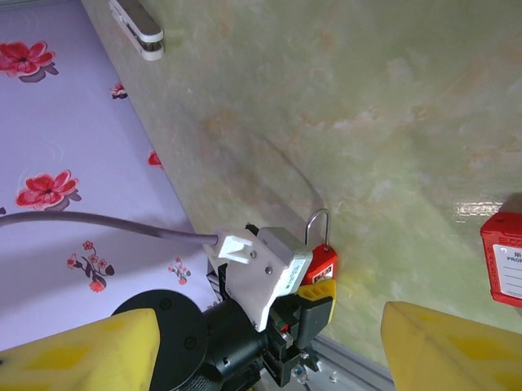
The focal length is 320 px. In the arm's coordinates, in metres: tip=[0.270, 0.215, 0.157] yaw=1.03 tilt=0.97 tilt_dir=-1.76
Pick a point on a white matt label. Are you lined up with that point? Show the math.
White matt label: at (508, 257)
Spot straight below the gripper: (499, 151)
Error right in the picture ≈ 0.030 m
Error up in the picture ≈ -0.038 m
Picture right, in the arm's axes = (cos(yaw), sin(yaw)) = (cos(1.03), sin(1.03)) = (0.515, 0.857)
Picture up, in the arm's axes = (-sin(yaw), cos(yaw)) = (-0.857, 0.515)
Move = error right · picture right + error up · picture up = 0.030 · (0.515, 0.857) + (-0.038) · (-0.857, 0.515) = (0.048, 0.006) m
Target = tip + move = (0.270, 0.215) + (0.048, 0.006) = (0.318, 0.221) m
Distance to move = √(0.048² + 0.006²) = 0.048 m
Lined up (within 0.02 m)? 0.048 ≥ 0.02, so no
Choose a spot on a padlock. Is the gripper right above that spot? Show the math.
Padlock: at (323, 266)
Spot straight below the gripper: (499, 151)
Error right in the picture ≈ -0.080 m
Error up in the picture ≈ -0.161 m
Picture right, in the arm's axes = (cos(yaw), sin(yaw)) = (cos(1.03), sin(1.03)) = (0.515, 0.857)
Picture up, in the arm's axes = (-sin(yaw), cos(yaw)) = (-0.857, 0.515)
Move = error right · picture right + error up · picture up = -0.080 · (0.515, 0.857) + (-0.161) · (-0.857, 0.515) = (0.097, -0.151) m
Target = tip + move = (0.270, 0.215) + (0.097, -0.151) = (0.367, 0.064) m
Distance to move = √(0.097² + (-0.151)²) = 0.179 m
Lined up (within 0.02 m)? 0.179 ≥ 0.02, so no
